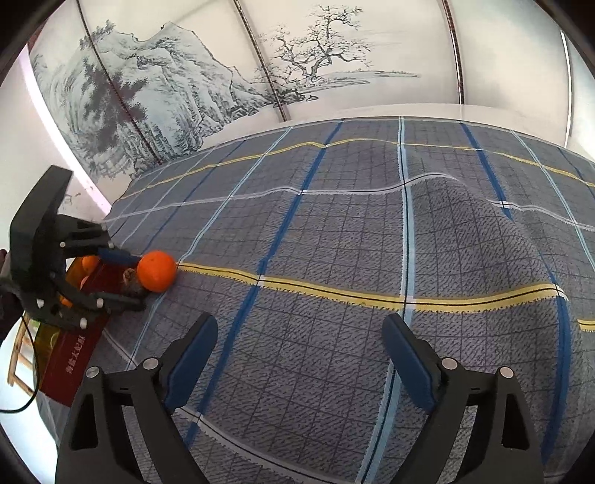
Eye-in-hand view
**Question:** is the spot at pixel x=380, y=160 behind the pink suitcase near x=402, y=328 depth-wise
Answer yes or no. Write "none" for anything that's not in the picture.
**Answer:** none

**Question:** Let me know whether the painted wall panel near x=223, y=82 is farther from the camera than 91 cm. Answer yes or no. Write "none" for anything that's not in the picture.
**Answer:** No.

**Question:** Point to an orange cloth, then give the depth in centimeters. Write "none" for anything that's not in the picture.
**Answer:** none

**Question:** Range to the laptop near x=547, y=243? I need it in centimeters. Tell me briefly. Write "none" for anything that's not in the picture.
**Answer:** none

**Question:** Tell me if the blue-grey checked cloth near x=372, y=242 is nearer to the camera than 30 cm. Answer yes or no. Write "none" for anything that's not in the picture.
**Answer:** Yes.

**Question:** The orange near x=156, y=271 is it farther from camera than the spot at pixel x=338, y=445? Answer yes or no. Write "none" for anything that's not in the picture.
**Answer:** Yes.

